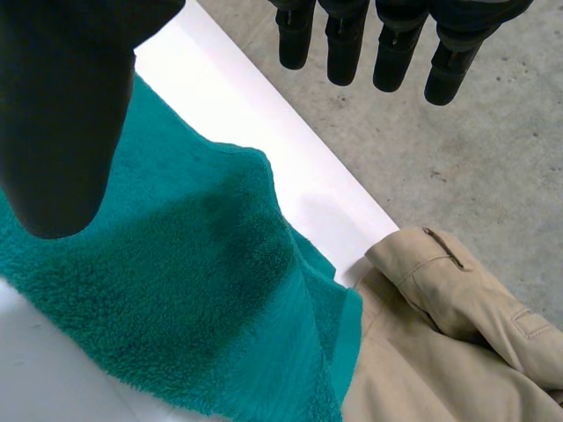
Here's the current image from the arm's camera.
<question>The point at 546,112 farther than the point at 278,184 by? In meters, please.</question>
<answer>Approximately 0.097 metres</answer>
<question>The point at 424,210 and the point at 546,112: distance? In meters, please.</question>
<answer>Approximately 0.221 metres</answer>
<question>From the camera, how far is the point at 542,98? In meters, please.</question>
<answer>Approximately 0.487 metres</answer>
